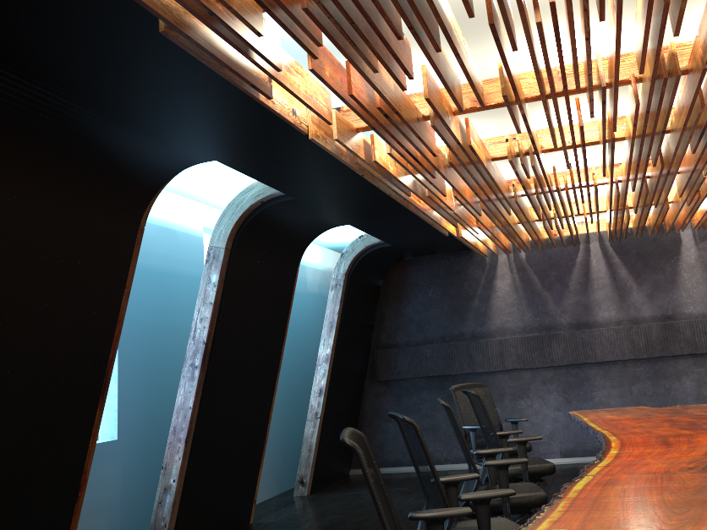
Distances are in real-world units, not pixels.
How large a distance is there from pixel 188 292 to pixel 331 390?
8.59ft

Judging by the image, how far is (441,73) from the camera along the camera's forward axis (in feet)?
12.3

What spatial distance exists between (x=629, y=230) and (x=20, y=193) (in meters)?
8.40

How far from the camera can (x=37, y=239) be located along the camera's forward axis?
15.1ft

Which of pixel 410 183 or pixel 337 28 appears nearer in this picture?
pixel 337 28

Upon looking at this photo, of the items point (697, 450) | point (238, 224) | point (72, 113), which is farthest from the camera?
point (238, 224)

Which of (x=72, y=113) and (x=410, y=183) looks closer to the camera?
(x=72, y=113)

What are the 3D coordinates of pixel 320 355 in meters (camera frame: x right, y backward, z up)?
(-0.43, -9.95, -1.17)

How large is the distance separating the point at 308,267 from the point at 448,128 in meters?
7.52

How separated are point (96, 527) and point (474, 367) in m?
5.80

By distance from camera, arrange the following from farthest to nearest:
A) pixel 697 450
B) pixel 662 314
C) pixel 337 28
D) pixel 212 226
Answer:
pixel 662 314 > pixel 212 226 > pixel 697 450 > pixel 337 28

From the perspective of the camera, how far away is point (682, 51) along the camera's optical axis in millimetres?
4435

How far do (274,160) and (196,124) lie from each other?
3.22 ft

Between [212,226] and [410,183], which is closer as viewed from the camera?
[410,183]

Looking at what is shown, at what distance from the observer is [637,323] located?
33.7 ft

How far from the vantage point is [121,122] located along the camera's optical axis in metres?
4.46

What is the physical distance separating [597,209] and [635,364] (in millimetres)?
3288

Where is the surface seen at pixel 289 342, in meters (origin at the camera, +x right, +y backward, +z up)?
(-0.92, -11.01, -1.11)

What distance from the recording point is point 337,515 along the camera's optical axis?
8.28 meters

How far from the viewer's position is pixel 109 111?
4270 mm

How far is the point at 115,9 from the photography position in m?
3.10

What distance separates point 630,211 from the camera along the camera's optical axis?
38.9ft

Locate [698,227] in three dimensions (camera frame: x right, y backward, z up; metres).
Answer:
(4.66, -9.92, 0.50)
